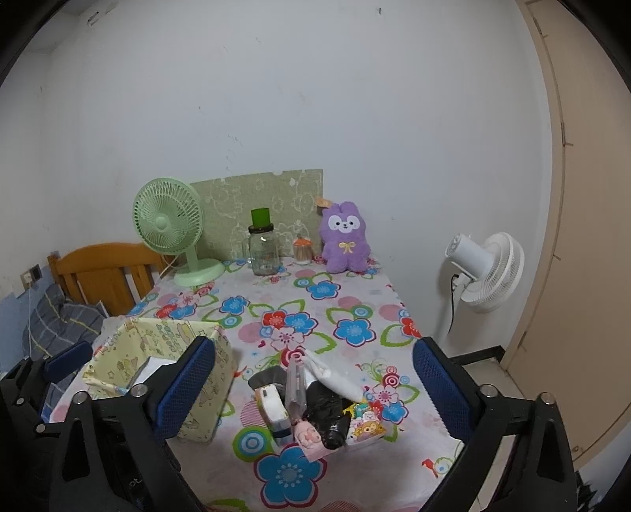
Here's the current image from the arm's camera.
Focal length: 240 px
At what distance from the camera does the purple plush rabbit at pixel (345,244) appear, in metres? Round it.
0.67 m
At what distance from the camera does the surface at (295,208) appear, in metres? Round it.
0.76 m
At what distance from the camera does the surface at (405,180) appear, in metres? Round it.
0.72 m
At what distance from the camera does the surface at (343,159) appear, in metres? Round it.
0.69 m
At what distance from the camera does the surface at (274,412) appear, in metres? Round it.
0.23 m
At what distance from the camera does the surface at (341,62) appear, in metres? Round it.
0.55 m
